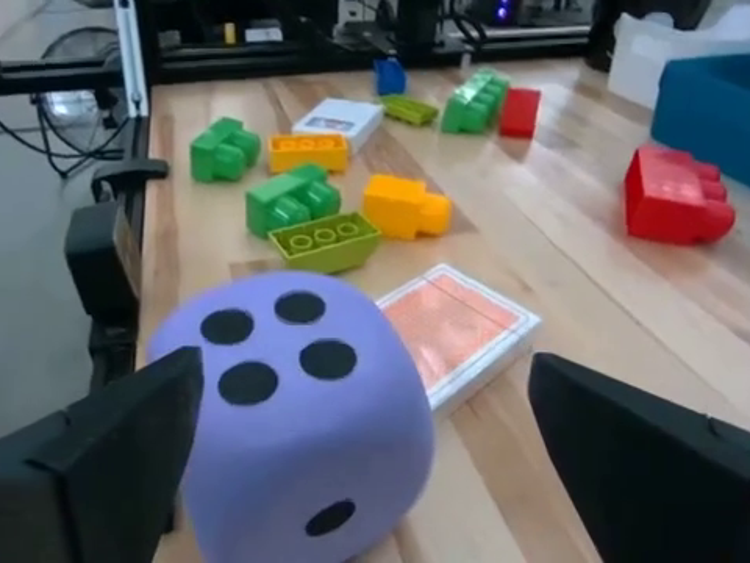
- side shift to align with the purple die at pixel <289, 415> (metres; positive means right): -0.02
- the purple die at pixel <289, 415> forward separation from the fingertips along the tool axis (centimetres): 2
